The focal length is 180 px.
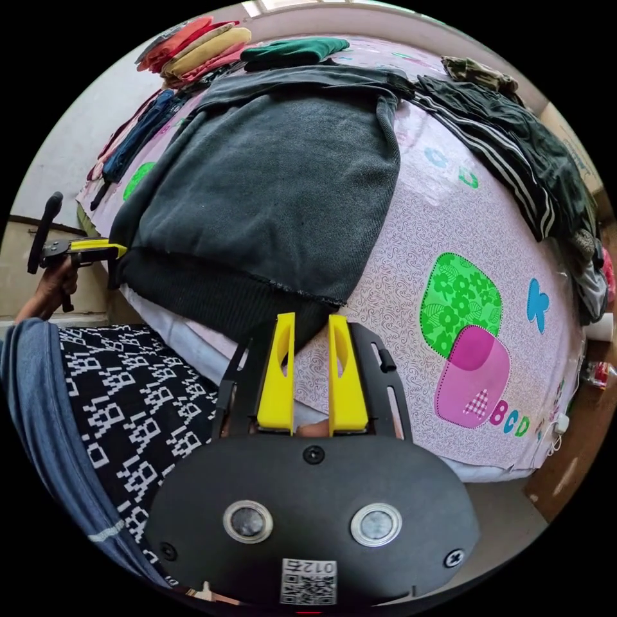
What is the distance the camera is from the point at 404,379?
0.177m

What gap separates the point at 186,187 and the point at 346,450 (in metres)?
0.384

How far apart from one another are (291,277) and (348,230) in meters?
0.084

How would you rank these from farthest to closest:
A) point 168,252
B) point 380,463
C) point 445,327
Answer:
point 168,252 → point 445,327 → point 380,463

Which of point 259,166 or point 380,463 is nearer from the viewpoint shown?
point 380,463

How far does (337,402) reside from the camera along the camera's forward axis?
0.065m

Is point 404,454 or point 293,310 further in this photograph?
point 293,310

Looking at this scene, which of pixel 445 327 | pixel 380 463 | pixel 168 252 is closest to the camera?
pixel 380 463

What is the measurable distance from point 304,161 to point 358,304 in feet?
0.699

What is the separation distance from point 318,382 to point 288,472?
0.155m

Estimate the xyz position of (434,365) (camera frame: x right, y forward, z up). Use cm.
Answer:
(14.8, 17.5, -6.1)

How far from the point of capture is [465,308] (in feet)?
0.573

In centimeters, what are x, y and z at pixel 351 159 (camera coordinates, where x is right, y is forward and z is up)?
(6.2, 19.4, 21.5)

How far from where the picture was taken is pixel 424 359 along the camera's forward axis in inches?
6.97

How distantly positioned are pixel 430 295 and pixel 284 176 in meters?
0.242

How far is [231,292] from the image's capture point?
204 mm

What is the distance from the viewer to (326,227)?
19.1cm

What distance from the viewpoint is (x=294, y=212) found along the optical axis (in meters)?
0.196

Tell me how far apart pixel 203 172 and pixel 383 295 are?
347mm

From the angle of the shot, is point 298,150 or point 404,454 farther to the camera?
point 298,150

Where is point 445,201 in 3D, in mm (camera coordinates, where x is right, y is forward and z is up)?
(198, 182, 159)

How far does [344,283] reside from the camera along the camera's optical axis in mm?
188

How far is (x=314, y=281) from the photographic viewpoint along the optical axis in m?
0.190
